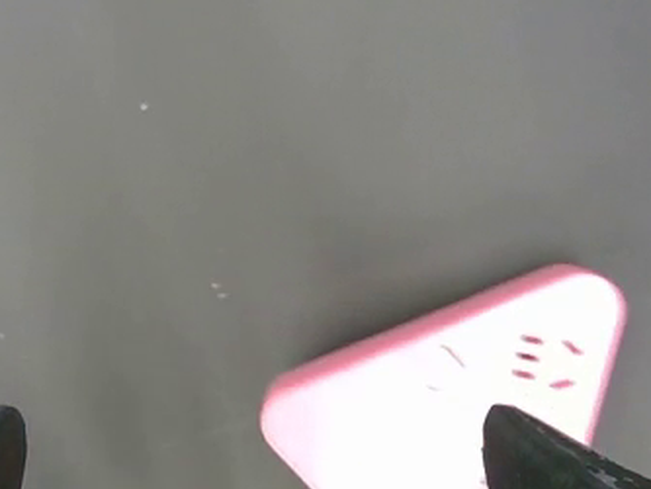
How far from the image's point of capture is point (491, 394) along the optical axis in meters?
0.275

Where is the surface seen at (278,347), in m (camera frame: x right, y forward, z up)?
(-0.020, 0.326, -0.044)

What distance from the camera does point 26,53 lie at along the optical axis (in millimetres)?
347

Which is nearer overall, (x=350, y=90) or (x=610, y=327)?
(x=610, y=327)

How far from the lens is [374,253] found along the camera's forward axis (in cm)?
31.9

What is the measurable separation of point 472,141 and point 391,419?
0.376 ft

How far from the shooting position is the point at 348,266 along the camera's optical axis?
1.052 feet

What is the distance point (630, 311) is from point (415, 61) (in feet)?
0.423

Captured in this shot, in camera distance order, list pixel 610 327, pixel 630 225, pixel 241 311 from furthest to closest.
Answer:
pixel 241 311 > pixel 630 225 > pixel 610 327

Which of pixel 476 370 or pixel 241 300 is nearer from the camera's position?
pixel 476 370

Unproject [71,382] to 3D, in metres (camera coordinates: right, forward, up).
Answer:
(-0.118, 0.343, -0.064)

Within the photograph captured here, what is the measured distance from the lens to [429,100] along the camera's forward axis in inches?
12.41

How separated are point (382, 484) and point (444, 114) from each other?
14.6cm

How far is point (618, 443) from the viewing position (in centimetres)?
30.2

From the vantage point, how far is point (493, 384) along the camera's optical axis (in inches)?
10.82

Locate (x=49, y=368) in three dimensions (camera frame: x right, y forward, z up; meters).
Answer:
(-0.128, 0.345, -0.058)

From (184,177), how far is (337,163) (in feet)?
0.219

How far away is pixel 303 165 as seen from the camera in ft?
1.063

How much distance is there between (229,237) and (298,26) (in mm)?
92

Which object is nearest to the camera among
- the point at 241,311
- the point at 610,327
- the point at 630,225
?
the point at 610,327

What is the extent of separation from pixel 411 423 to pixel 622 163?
0.420 feet

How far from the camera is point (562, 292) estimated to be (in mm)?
273

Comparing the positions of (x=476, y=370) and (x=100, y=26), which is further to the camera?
(x=100, y=26)
